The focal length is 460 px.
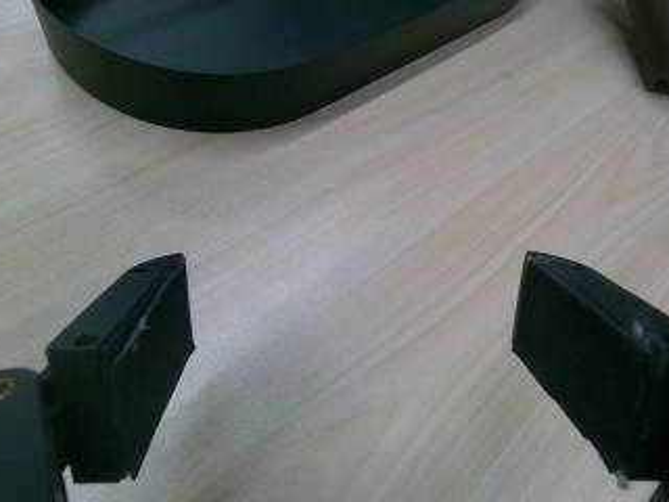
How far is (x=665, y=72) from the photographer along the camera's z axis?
0.819 feet

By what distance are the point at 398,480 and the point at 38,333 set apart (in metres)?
0.116

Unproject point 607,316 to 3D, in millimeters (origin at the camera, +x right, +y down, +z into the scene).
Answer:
(43, 10, 74)

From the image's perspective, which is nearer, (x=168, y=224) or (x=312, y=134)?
(x=168, y=224)

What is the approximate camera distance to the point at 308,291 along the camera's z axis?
157mm

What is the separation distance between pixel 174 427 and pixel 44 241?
0.251 feet

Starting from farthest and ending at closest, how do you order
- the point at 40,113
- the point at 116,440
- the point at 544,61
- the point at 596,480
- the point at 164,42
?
the point at 544,61 > the point at 164,42 > the point at 40,113 > the point at 596,480 > the point at 116,440

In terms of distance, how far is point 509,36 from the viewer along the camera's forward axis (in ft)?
0.839

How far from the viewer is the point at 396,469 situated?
0.135 metres

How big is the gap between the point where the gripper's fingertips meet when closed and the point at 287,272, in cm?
4.9

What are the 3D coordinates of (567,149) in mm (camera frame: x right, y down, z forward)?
(109, -48, 219)

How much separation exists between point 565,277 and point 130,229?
134mm

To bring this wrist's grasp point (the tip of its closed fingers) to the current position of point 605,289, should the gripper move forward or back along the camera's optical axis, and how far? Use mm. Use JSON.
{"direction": "back", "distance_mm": 33}

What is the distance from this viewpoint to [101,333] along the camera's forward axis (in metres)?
0.065

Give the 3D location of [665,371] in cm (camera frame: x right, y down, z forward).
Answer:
(4.6, 1.7, 6.5)

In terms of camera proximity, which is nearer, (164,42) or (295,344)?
(295,344)

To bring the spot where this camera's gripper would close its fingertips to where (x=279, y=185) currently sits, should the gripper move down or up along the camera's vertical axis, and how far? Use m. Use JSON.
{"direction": "up", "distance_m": 0.033}

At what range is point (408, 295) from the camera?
0.539 feet

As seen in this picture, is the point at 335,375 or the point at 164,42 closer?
the point at 335,375

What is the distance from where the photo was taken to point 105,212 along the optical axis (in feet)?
0.511

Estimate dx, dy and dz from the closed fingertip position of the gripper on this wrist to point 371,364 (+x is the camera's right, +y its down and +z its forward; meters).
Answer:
(0.008, 0.030, 0.035)

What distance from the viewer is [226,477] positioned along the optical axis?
0.125 m

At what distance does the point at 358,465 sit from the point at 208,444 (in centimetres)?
4.4

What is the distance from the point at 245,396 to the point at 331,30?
0.182 meters

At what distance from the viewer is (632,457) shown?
70 millimetres

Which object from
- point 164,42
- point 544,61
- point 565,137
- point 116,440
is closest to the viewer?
point 116,440

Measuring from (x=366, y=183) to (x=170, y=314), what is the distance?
11.7 centimetres
